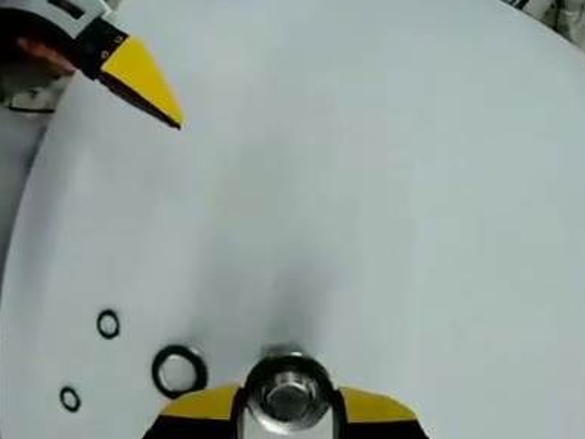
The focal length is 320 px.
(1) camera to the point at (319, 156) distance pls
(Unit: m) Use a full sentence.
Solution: Relative to the camera, the point at (319, 156) sits at a depth of 0.201 meters.
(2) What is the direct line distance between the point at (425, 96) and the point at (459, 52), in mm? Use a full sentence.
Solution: A straight line from the point at (425, 96) to the point at (459, 52) would be 78 millimeters long.
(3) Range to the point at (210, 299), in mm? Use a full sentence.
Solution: The z-distance from the camera to the point at (210, 299) is 177 millimeters.
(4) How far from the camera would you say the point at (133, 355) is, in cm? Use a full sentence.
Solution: Along the camera's viewing axis, the point at (133, 355) is 16.6 centimeters out.
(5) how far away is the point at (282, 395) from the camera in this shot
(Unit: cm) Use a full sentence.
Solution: The camera sees the point at (282, 395) at a depth of 10.9 centimeters.
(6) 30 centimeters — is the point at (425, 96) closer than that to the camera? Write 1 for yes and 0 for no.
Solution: 1
